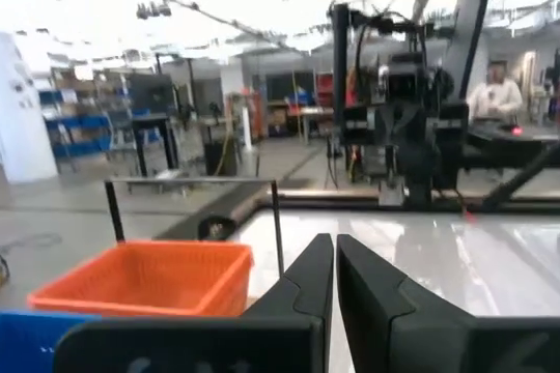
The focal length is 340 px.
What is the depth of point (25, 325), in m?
0.246
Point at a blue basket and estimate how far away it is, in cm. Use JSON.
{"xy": [14, 338], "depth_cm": 24.7}
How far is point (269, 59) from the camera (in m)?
4.336
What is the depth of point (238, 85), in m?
4.428
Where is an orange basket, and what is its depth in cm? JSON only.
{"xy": [149, 279], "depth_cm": 36.2}
